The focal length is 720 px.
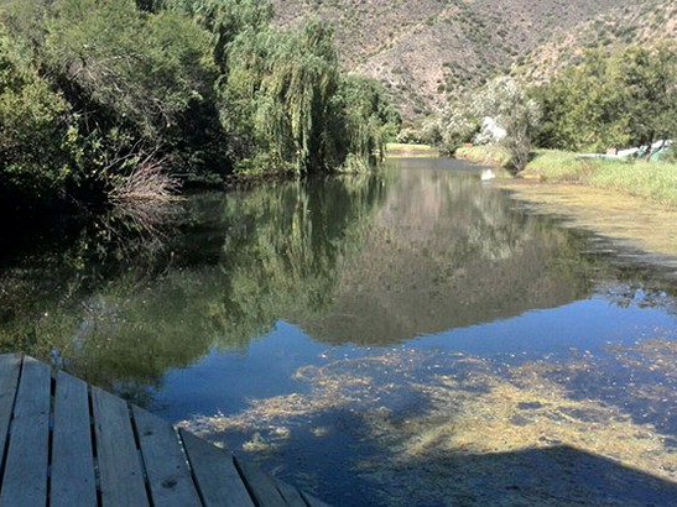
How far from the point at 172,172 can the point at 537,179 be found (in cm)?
1763

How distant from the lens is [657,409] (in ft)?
19.6

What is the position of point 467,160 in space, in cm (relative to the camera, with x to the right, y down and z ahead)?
(1029, -750, 5880)

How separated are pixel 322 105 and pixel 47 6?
12.5 m

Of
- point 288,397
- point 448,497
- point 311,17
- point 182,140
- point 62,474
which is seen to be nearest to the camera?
point 62,474

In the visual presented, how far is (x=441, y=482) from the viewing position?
15.0ft

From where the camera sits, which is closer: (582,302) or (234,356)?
(234,356)

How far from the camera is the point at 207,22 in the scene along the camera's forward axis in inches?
1235

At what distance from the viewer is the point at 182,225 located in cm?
1763

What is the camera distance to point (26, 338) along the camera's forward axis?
762cm

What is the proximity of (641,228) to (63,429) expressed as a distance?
16.4m

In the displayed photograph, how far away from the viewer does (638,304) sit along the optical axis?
9878mm

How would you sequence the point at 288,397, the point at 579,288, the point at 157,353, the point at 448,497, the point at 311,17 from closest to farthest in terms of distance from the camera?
the point at 448,497, the point at 288,397, the point at 157,353, the point at 579,288, the point at 311,17

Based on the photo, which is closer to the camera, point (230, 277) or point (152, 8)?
point (230, 277)

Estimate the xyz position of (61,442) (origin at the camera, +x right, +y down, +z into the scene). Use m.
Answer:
(-1.03, 0.70, 2.64)

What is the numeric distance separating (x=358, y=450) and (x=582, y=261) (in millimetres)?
9101

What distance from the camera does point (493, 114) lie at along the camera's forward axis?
4479cm

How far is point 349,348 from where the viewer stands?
25.4ft

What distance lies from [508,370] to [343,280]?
4.81 metres

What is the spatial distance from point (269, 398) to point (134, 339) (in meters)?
2.34

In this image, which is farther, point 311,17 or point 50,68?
point 311,17

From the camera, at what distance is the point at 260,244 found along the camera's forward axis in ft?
49.7

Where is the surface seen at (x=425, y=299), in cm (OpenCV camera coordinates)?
(118, 63, 999)
